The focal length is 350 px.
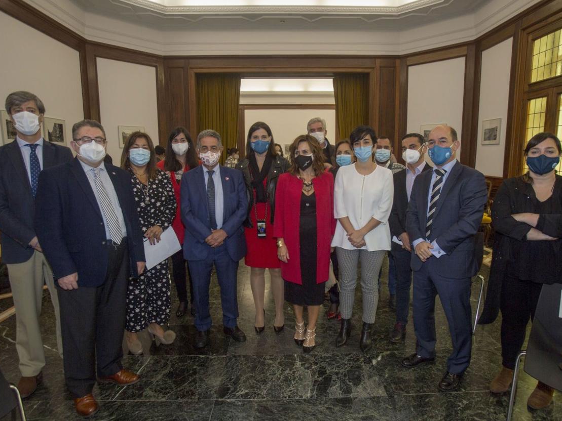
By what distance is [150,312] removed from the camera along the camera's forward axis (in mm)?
2650

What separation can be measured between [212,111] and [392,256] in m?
6.63

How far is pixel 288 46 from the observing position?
7.44m

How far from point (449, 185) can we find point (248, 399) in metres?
1.83

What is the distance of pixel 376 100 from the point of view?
7.66m

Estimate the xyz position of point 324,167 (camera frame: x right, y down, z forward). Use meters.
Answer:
(0.35, -0.34, 2.72)

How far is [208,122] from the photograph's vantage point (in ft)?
27.9

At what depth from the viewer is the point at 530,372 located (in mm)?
1584

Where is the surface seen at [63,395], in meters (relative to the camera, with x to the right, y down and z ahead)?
(-1.38, 1.18, 2.22)

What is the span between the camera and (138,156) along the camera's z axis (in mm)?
2538

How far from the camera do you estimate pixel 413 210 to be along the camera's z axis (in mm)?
2353

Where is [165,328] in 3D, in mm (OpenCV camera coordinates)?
(-1018, 1046, 3084)

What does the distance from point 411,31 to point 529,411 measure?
7.30m

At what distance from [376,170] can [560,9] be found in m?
4.42

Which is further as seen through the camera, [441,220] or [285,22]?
[285,22]

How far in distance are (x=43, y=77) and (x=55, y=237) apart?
473 centimetres

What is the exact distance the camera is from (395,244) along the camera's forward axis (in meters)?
2.87

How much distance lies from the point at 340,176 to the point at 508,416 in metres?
1.73

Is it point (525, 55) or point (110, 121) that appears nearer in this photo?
point (525, 55)

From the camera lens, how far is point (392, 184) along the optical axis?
8.41 feet

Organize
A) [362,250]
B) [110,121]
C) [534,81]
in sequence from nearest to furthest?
1. [362,250]
2. [534,81]
3. [110,121]

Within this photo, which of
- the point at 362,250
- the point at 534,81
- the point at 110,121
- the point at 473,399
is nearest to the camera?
the point at 473,399
